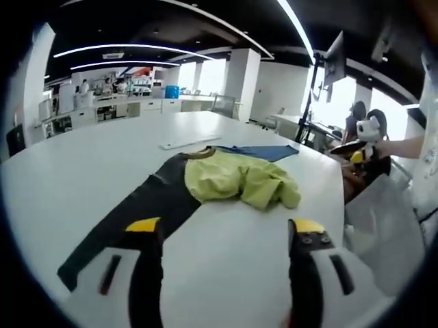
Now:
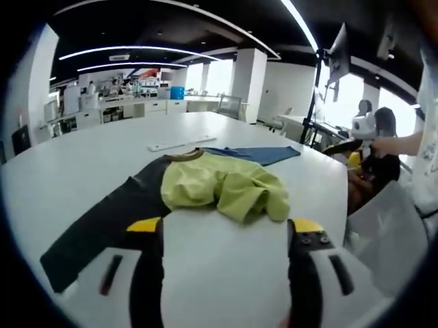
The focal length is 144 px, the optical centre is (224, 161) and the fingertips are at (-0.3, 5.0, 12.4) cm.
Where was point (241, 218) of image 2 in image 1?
[264, 205]
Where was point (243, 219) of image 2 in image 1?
[265, 206]
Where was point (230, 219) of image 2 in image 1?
[253, 208]
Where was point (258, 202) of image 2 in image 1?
[275, 192]
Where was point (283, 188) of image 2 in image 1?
[293, 181]
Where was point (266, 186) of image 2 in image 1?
[280, 179]
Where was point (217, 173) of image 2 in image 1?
[239, 168]
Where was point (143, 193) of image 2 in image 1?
[168, 189]
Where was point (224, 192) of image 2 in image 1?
[248, 184]
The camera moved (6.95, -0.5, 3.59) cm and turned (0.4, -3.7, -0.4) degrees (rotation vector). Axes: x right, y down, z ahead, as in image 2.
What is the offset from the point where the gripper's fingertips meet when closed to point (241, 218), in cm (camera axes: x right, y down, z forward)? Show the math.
Match in image 1: (264, 205)
Lens distortion: small
Corrected for the turn = (264, 205) rotated by (-0.4, 3.7, 0.4) degrees = (274, 207)
Parallax in x = 274 - 241 = 33 px
Pixels from centre = 274 - 224 = 50 px
Depth = (focal length * move right - pixels from centre * move ahead) / parallax = (144 * 6.95 - 50 * 3.59) / 33 = (1000.8 - 179.5) / 33 = 821.3 / 33 = 24.9 cm
Right of the camera: about 3.2 cm
Down from the camera: about 10.5 cm
Offset = (right, down, depth) - fingertips = (3.2, 10.5, 24.9) - (-0.3, 5.0, 12.4) = (3.5, 5.5, 12.5) cm
Would the fingertips close on that exact spot? no
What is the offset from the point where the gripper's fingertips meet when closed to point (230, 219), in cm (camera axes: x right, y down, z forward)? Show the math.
Match in image 1: (253, 208)
Lens distortion: small
Corrected for the turn = (253, 208) rotated by (-0.4, 3.7, 0.4) degrees = (263, 210)
Parallax in x = 263 - 230 = 33 px
Pixels from centre = 263 - 224 = 39 px
Depth = (focal length * move right - pixels from centre * move ahead) / parallax = (144 * 6.95 - 39 * 3.59) / 33 = (1000.8 - 140.01) / 33 = 860.79 / 33 = 26.1 cm
Right of the camera: about 1.1 cm
Down from the camera: about 11.3 cm
Offset = (right, down, depth) - fingertips = (1.1, 11.3, 26.1) - (-0.3, 5.0, 12.4) = (1.4, 6.3, 13.7) cm
Would the fingertips close on that exact spot? no
